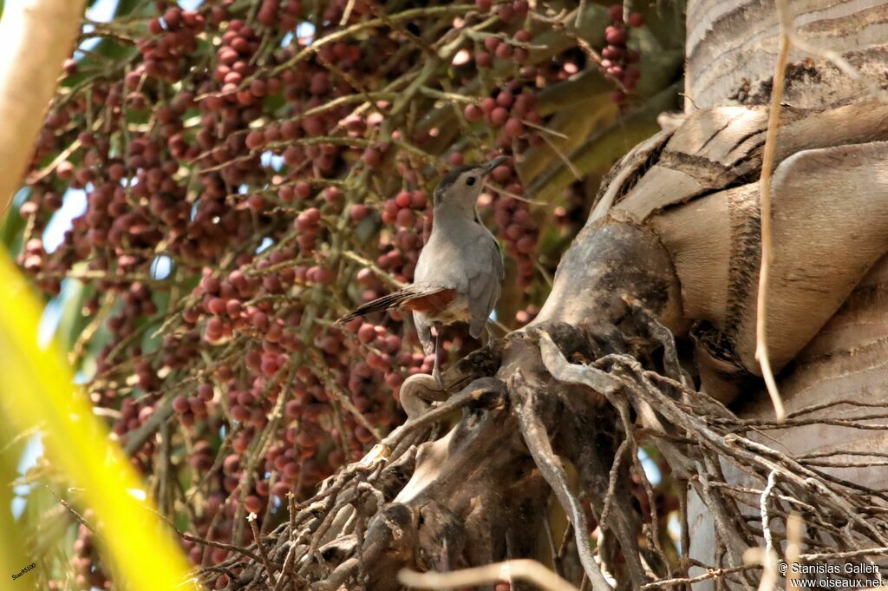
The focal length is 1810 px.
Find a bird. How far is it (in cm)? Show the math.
Location: (450, 264)
Endpoints: (434, 379), (484, 162)
Span in the image = sqrt((484 - 434)^2 + (379 - 162)^2) = 223 px
Real span: about 15.5 cm
Distance from the camera = focal length * real span / span in the image = 1810 * 15.5 / 223 = 125.8 cm
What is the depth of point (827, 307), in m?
1.006
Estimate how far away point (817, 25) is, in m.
1.048
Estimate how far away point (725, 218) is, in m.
1.029
